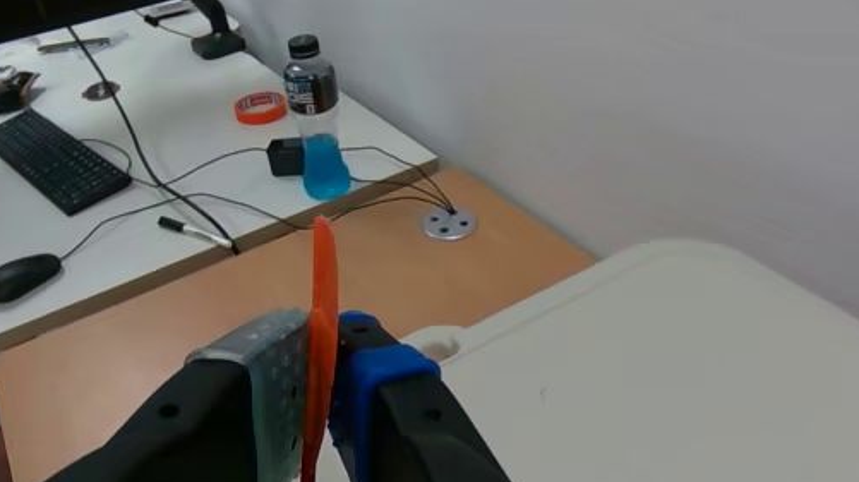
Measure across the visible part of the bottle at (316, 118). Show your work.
Physical size ≈ 23.0 cm
Opposite edges: (301, 35), (332, 198)
Size in pixels = √((332 − 301)² + (198 − 35)²) = 166 px
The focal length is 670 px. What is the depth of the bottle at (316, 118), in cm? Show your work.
Distance = focal length × physical size / size in pixels = 670 × 23.0 / 166 = 92.8 cm
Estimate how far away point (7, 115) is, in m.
1.308
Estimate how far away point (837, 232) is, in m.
0.570
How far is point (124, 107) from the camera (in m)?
1.286
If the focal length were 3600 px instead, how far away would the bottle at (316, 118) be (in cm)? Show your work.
Distance = focal length × physical size / size in pixels = 3600 × 23.0 / 166 = 498.8 cm
